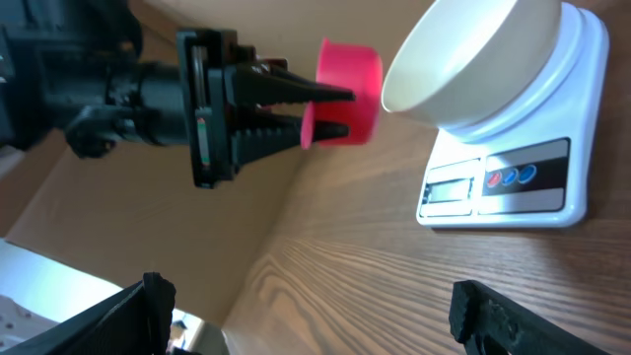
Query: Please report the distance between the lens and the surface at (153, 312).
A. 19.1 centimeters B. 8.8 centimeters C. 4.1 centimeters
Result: B.
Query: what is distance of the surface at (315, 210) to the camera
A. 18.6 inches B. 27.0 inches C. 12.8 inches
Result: B.
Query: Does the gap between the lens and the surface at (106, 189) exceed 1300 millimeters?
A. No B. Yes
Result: A.
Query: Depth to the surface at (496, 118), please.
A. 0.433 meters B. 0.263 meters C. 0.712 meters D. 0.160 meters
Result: B.
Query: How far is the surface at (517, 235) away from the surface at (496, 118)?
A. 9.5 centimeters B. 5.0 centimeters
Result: A.
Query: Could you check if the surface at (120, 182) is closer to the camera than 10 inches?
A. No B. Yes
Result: A.
